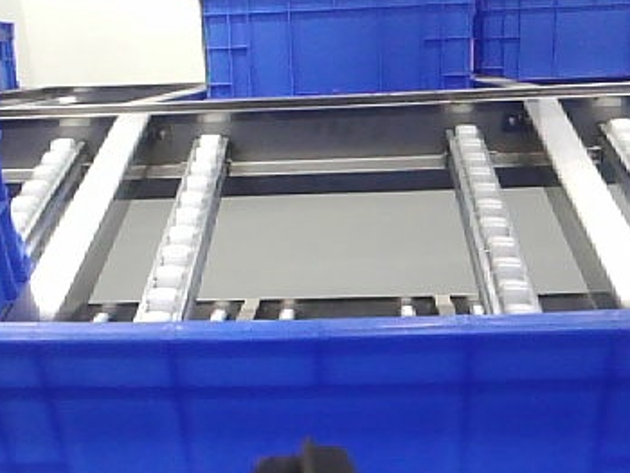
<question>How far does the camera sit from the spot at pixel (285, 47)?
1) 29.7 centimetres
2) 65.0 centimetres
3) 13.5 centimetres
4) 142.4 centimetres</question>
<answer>4)</answer>
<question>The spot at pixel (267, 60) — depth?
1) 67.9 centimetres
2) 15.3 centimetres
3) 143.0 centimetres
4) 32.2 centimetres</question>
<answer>3)</answer>
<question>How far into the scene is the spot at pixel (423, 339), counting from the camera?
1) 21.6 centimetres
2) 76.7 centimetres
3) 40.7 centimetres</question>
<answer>3)</answer>
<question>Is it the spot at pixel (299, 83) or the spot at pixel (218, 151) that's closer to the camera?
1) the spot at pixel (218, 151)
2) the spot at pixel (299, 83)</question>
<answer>1)</answer>
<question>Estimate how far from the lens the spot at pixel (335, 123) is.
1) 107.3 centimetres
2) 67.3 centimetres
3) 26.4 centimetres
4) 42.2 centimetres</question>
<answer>1)</answer>
